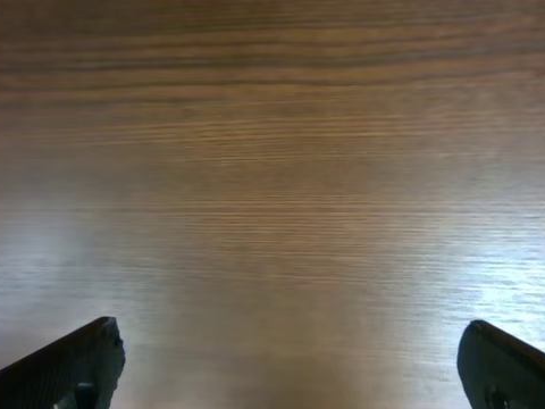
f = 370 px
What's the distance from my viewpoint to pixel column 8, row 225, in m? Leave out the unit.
0.273
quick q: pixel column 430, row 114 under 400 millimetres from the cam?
Yes.
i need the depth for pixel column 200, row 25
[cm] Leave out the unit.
20.5
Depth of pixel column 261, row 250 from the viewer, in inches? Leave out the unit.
9.4
